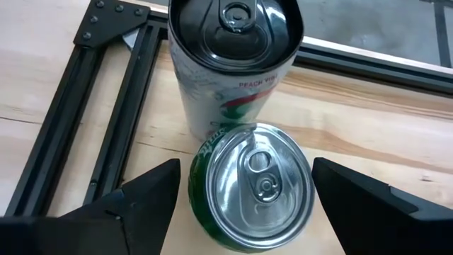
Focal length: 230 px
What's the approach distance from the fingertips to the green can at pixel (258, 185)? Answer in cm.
Roughly 0.6 centimeters.
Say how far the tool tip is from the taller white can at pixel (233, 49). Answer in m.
Roughly 0.055 meters.
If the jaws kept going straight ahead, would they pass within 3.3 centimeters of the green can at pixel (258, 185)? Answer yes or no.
Yes.
